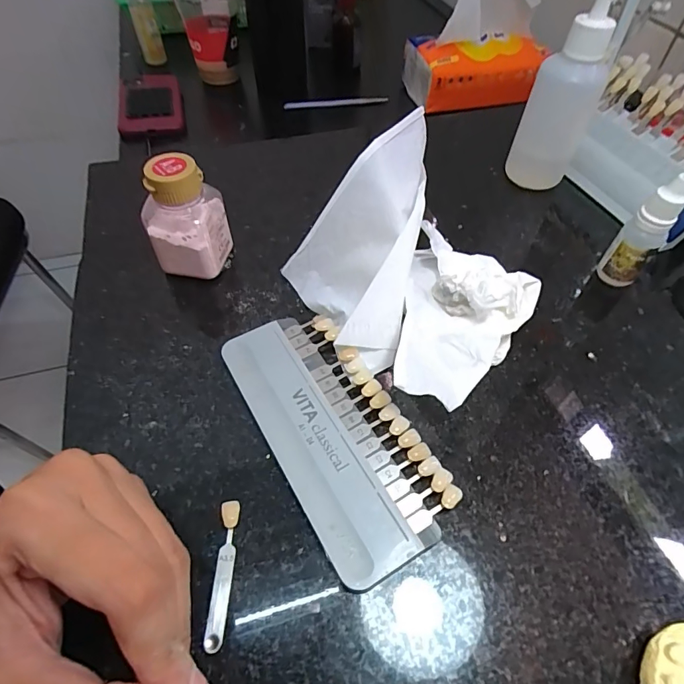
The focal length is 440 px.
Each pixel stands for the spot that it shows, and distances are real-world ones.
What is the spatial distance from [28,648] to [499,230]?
13.86 inches

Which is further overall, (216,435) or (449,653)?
(216,435)

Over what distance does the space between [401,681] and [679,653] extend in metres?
0.10

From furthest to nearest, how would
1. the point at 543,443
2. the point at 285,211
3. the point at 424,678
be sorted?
the point at 285,211 > the point at 543,443 > the point at 424,678

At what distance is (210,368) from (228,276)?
77mm

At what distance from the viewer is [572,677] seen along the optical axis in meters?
0.17

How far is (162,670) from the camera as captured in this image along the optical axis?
0.422 feet

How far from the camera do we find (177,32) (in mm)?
767

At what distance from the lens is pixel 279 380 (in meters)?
0.24

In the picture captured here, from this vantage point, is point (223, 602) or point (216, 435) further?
point (216, 435)

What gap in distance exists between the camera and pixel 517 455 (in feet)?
0.74

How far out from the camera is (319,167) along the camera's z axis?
353mm

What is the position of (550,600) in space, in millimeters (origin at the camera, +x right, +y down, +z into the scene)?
(88, 110, 186)

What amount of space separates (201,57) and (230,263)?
1.582 ft

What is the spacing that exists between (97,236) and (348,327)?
0.21m

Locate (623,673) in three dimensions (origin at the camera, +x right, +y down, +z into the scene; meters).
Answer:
(0.110, 0.129, 0.172)

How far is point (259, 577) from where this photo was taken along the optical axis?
0.19 m

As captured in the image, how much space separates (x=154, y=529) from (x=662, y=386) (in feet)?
0.89

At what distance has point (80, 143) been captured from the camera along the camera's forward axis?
1.14 metres

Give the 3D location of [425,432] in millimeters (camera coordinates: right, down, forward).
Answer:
(44, 48, 232)

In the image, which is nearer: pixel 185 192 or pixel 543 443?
pixel 543 443

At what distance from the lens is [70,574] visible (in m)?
0.12

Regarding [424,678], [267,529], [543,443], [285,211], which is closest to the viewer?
[424,678]
